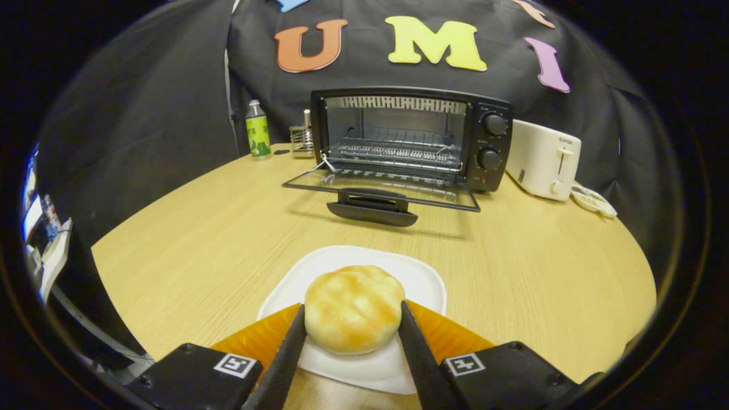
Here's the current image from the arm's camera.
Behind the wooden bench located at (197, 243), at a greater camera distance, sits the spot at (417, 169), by 15 centimetres.
